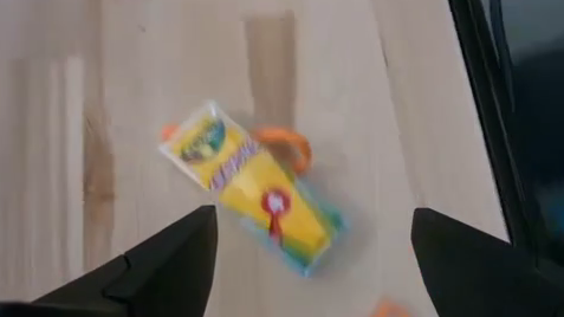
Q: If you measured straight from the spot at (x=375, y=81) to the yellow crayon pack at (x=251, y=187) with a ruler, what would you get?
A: Approximately 4.0 inches
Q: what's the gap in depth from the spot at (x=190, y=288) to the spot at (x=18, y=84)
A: Approximately 4.9 inches
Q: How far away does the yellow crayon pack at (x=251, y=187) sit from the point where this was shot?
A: Approximately 7.6 inches
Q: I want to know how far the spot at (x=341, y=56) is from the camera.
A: Approximately 9.1 inches
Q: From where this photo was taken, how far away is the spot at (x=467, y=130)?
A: Approximately 9.0 inches
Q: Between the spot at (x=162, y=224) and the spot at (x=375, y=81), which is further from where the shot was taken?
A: The spot at (x=375, y=81)
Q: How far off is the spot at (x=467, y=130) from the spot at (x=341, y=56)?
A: Approximately 3.4 inches
